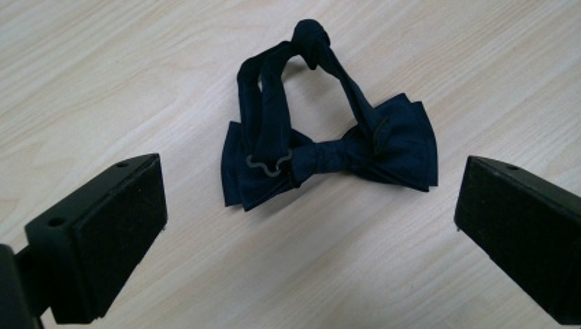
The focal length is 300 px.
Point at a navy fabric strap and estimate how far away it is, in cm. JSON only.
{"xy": [384, 150], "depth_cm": 15.3}
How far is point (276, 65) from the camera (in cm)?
16.8
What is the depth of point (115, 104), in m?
0.182
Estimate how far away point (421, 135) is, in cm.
15.9
